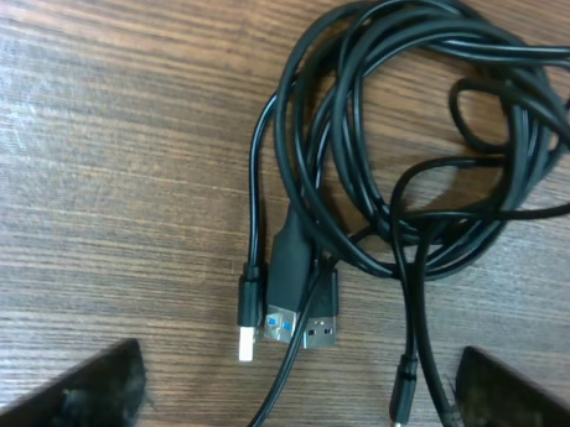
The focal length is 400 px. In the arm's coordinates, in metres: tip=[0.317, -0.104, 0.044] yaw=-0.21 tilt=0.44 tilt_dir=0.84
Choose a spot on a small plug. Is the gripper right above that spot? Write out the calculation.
Small plug: pixel (402, 395)
Spot straight below the gripper: (272, 307)
Offset right in the image ≈ 0.046 m
Offset up in the image ≈ -0.033 m
Image right, in the arm's axes = (cos(yaw), sin(yaw)) = (cos(-0.21), sin(-0.21)) = (0.978, -0.208)
Image up, in the arm's axes = (-sin(yaw), cos(yaw)) = (0.208, 0.978)
Move = offset right × image right + offset up × image up = 0.046 × (0.978, -0.208) + (-0.033) × (0.208, 0.978) = (0.038, -0.042) m
Goal = tip + move = (0.317, -0.104) + (0.038, -0.042) = (0.355, -0.146) m
Length of the move = √(0.038² + (-0.042)²) = 0.057 m
Lined up (within 0.02 m)? 0.057 ≥ 0.02, so no
